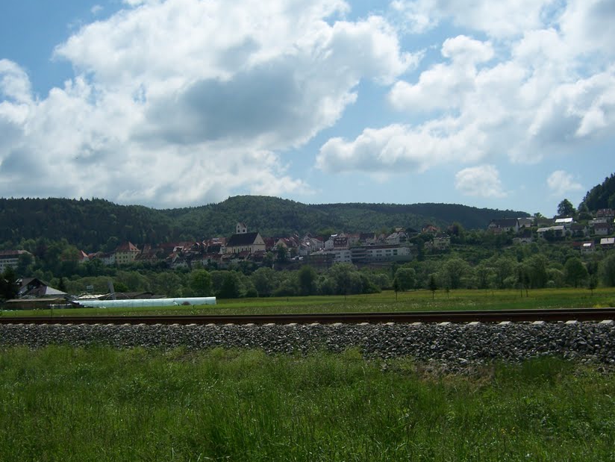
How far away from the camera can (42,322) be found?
27004 millimetres

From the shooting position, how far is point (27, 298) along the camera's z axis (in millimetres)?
76808

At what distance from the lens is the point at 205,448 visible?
7.41 meters

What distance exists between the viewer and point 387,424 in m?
7.91

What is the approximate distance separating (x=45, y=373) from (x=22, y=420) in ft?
18.6

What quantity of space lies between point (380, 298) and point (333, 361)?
50.7 m

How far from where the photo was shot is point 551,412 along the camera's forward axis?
30.0 ft

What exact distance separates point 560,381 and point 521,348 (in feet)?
7.66

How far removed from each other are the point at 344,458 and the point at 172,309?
140ft

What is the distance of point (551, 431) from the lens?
8.38 m

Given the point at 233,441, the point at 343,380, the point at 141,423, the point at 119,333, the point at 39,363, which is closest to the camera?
the point at 233,441

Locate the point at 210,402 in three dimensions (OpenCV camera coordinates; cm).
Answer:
(-150, 264, 941)

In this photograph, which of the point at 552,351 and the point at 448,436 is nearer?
the point at 448,436

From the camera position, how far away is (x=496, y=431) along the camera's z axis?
26.4 ft

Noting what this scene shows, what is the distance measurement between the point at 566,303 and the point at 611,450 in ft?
104

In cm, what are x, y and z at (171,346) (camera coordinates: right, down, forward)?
(-424, 360, 1897)

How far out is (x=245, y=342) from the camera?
17.8 m

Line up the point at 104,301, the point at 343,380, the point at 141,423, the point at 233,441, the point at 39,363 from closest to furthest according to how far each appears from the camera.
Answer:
the point at 233,441 → the point at 141,423 → the point at 343,380 → the point at 39,363 → the point at 104,301

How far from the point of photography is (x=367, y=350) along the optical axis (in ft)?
49.7

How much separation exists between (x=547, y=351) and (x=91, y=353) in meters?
12.6

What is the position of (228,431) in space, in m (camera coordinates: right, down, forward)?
(-0.98, 2.47, 7.53)

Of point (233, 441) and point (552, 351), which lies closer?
point (233, 441)
